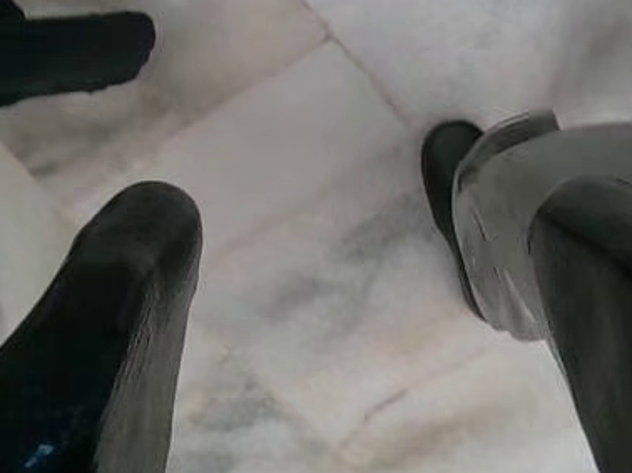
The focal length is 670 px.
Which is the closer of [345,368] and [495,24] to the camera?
[495,24]

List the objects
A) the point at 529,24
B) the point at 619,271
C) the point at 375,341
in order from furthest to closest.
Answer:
the point at 375,341 > the point at 529,24 > the point at 619,271

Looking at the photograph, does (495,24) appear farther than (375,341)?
No

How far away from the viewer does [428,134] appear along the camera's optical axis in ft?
1.95

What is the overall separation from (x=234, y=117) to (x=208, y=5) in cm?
10.2

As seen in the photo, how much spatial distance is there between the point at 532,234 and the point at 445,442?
0.60 metres

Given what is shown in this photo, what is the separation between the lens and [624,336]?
0.07 m

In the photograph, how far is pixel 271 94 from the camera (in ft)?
1.95

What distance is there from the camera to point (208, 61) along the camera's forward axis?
1.941 feet

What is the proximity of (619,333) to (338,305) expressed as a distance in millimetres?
565

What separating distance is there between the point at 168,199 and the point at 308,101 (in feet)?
1.68

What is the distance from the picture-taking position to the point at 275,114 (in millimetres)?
599

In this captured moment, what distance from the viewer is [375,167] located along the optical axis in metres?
0.60

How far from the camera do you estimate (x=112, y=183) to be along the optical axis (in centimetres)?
62.5

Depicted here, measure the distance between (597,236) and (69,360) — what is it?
63 mm

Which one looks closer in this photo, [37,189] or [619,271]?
[619,271]

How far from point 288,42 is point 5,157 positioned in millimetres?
289

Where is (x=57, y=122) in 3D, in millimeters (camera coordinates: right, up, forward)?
(-241, 106, 614)

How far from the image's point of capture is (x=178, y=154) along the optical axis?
24.16 inches

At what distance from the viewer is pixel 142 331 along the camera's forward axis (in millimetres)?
69

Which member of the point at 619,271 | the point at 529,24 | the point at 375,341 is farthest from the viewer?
the point at 375,341

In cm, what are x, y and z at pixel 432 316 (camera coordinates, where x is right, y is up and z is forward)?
(11.0, -7.5, 63.7)

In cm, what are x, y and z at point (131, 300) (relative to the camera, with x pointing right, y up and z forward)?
(-1.9, -0.6, 6.8)
